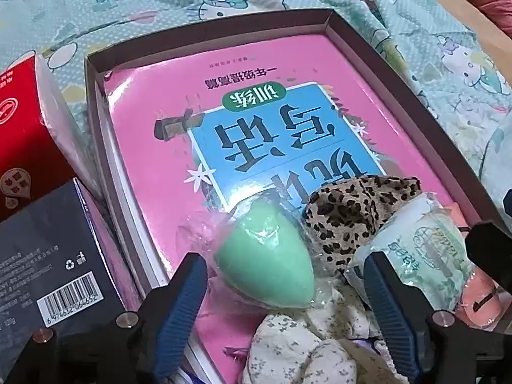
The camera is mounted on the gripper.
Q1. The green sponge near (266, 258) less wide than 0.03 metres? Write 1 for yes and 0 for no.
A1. 0

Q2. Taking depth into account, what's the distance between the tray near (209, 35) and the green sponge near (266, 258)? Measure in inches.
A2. 7.4 inches

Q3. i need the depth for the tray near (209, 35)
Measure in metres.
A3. 0.228 metres

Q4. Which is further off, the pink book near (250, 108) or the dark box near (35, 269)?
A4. the pink book

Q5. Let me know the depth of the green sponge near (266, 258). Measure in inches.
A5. 5.0 inches

